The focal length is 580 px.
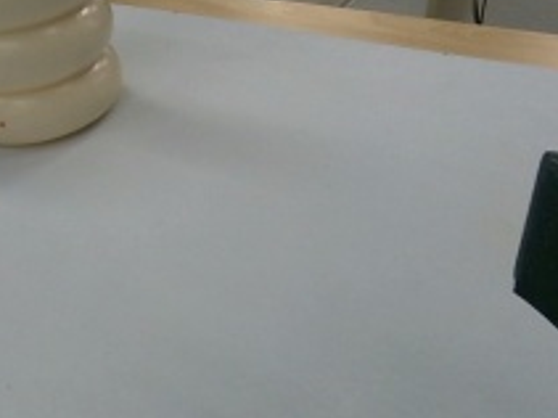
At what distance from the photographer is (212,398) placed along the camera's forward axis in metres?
0.188

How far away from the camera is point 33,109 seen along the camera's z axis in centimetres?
28.0

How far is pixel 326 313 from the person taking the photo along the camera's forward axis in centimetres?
21.6

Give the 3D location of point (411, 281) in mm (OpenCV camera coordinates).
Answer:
(49, 27, 229)

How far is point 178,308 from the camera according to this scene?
21.6 centimetres

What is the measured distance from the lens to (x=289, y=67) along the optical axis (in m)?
0.368

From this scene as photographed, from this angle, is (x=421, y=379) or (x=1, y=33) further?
(x=1, y=33)

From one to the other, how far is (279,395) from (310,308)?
3.8 centimetres

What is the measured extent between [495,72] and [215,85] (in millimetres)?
165

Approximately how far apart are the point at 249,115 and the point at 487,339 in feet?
0.568

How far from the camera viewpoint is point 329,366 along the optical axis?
19.9 centimetres

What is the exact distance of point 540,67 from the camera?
361 mm

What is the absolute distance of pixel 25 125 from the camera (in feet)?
0.927

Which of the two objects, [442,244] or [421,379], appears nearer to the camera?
[421,379]

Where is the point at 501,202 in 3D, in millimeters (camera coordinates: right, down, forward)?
(95, -3, 265)

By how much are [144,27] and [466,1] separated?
49.62 inches

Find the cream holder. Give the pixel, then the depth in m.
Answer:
[19, 27], 0.256 m

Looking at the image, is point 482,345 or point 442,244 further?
point 442,244
